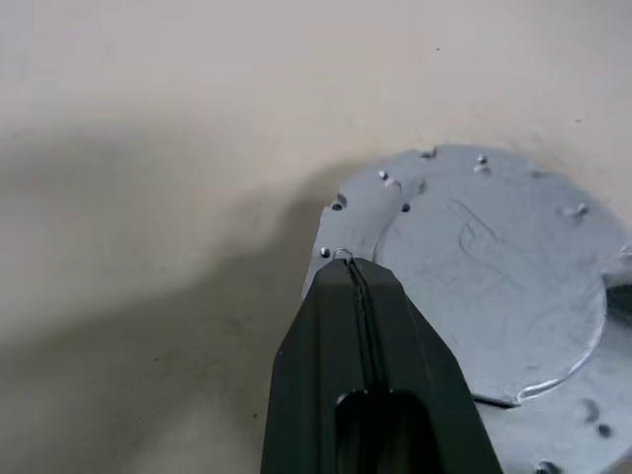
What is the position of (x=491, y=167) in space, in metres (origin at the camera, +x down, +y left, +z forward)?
(-0.022, -0.054, 0.121)

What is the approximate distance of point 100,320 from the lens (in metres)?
0.11

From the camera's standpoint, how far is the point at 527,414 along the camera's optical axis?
3.35 inches

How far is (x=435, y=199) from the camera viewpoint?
0.374ft

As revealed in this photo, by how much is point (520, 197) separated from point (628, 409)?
0.193 feet

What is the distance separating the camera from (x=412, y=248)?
10.5cm

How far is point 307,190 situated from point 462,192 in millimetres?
62

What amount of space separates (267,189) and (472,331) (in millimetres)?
90

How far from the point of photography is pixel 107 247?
4.77 inches

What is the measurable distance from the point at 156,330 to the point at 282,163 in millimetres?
79

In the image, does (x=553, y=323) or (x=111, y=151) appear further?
(x=111, y=151)

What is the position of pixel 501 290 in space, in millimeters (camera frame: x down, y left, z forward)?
(14, -47, 99)

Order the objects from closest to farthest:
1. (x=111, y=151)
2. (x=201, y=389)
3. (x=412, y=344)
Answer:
(x=412, y=344) < (x=201, y=389) < (x=111, y=151)

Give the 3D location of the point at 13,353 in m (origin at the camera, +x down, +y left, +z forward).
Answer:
(0.030, 0.080, 0.101)

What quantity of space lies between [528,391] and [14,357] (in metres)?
0.13

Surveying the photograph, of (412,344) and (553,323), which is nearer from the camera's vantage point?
(412,344)

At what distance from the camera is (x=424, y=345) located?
0.208 feet

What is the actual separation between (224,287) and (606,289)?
11.0 cm

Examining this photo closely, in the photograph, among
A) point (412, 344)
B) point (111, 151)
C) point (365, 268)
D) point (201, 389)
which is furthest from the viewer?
point (111, 151)

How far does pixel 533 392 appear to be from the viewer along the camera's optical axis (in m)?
0.09

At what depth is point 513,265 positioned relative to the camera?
103mm

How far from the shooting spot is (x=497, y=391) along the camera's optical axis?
8.7cm

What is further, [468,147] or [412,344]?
[468,147]
